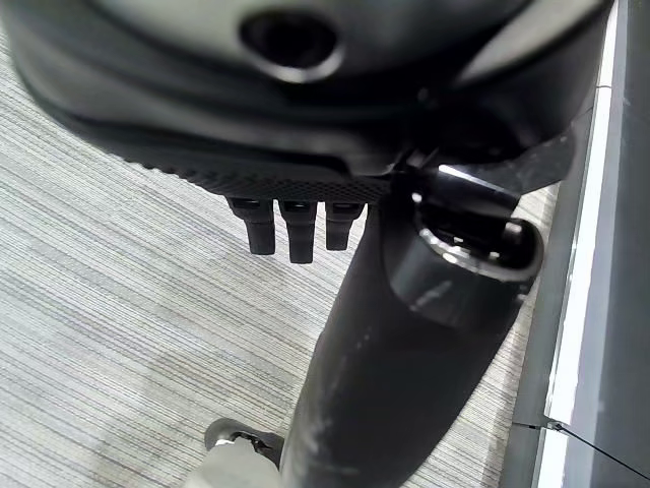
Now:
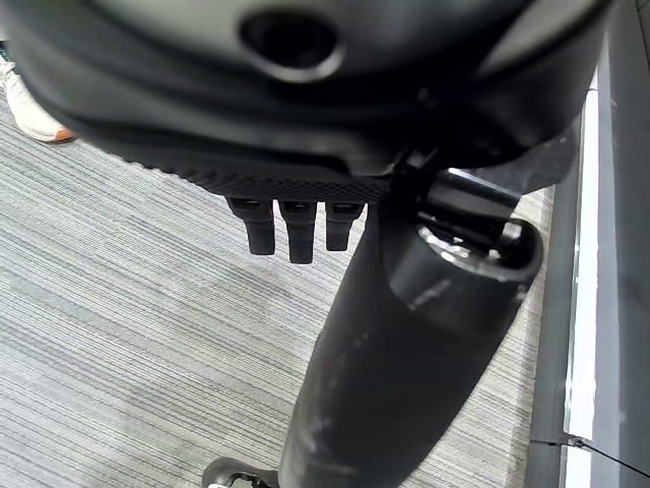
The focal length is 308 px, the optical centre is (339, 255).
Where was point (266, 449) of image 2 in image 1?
[265, 413]
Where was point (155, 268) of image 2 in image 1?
[166, 238]
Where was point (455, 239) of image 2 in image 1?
on the gripper
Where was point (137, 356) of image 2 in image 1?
[147, 320]
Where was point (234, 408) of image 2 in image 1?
[236, 373]
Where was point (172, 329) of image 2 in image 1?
[180, 297]
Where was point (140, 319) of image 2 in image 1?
[151, 286]
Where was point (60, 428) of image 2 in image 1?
[73, 382]
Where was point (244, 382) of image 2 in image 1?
[247, 351]
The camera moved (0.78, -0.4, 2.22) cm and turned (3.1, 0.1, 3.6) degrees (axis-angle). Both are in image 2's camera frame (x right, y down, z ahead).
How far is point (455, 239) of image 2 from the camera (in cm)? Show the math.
In image 1: it moves with the camera, so can't triangulate
Depth ~ 6.4 cm
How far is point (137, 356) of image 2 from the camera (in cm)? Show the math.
In image 1: (147, 320)
Lens distortion: small
With the camera's turn undone = (147, 320) rotated by (-3.1, -0.1, -3.6) degrees = (149, 350)
Shift in x = 149 - 137 = 12 px
Pixels from centre = 149 - 339 = -190 px
Depth = (focal length * move right - pixels from centre * move ahead) / shift = (308 * 0.78 - (-190) * 2.22) / 12 = (240.24 - (-421.8)) / 12 = 662.04 / 12 = 55.2 cm
